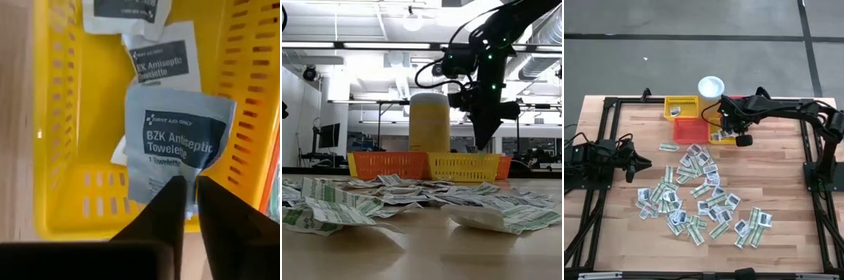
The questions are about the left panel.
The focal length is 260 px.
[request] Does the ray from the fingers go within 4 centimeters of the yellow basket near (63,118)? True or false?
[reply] False
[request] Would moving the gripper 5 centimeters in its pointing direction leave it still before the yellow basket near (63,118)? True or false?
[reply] False
